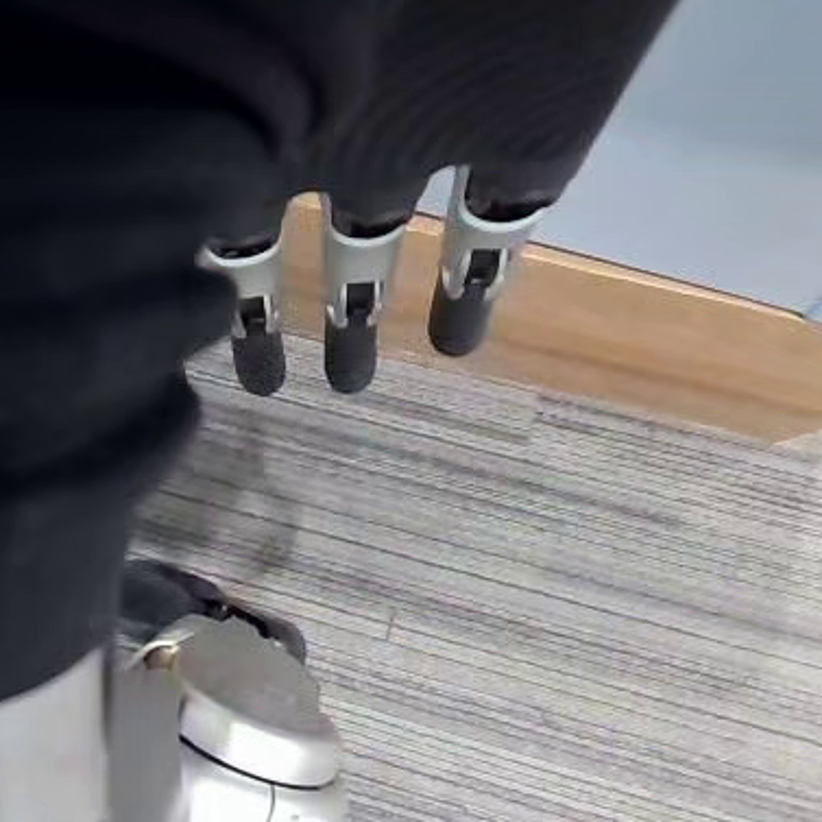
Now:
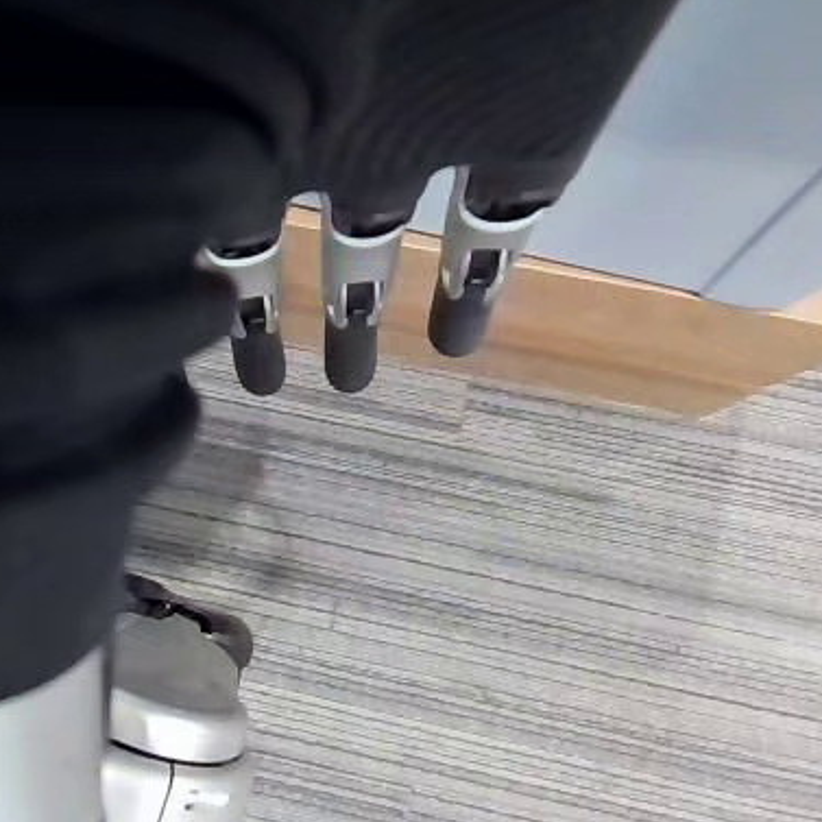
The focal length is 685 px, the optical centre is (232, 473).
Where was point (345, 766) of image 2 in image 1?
[396, 782]
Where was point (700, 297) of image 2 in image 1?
[804, 319]
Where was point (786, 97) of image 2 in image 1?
out of view
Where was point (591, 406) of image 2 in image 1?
[665, 425]
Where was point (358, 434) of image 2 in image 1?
[423, 442]
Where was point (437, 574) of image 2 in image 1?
[498, 590]
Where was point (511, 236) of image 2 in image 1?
on the gripper
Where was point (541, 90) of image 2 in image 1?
on the gripper
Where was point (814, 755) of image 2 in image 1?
out of view
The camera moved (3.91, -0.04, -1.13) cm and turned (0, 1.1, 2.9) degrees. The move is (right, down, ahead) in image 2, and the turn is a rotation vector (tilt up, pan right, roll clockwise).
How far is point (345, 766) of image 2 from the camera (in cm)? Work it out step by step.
In image 1: (396, 782)
Lens distortion: small
Corrected for the turn = (396, 782) rotated by (0, -1.1, -2.9) degrees = (397, 772)
Parallax in x = 397 − 345 = 52 px
Pixels from centre = 397 − 232 = 165 px
Depth = (focal length × move right − pixels from centre × move ahead) ÷ parallax = (685 × 3.91 − 165 × (-1.13)) ÷ 52 = (2678.35 − (-186.45)) ÷ 52 = 2864.8 ÷ 52 = 55.1 cm
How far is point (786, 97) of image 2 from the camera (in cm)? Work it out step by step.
In image 1: out of view, so can't triangulate
Estimated depth ≈ 29.6 cm
